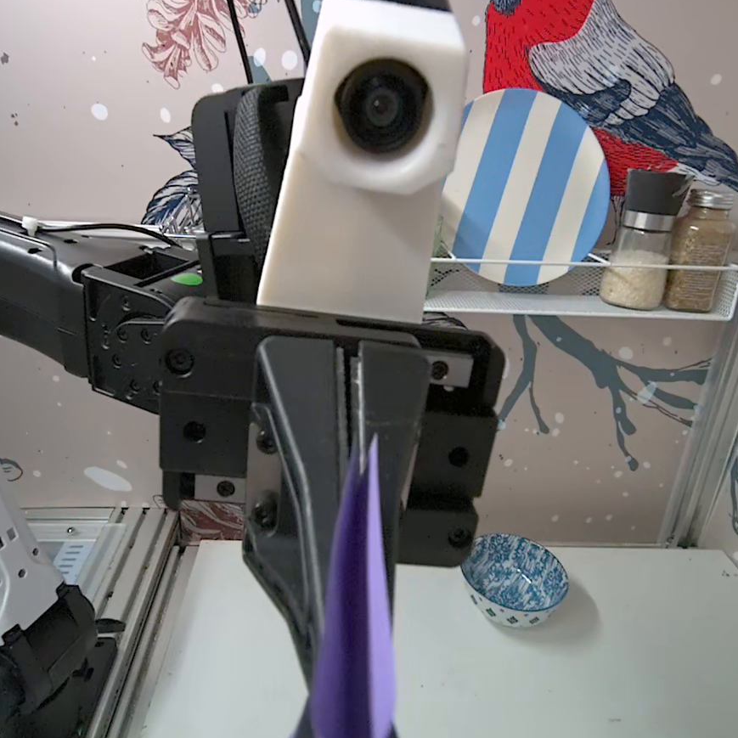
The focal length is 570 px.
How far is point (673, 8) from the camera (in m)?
0.59
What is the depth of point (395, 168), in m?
0.13
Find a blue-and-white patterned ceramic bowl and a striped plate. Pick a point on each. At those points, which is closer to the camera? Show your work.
Blue-and-white patterned ceramic bowl: pixel (517, 577), depth: about 69.1 cm
Striped plate: pixel (528, 185), depth: about 62.4 cm
Compare the depths: 62.4 < 69.1
Closer to the camera: striped plate
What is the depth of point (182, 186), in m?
0.64
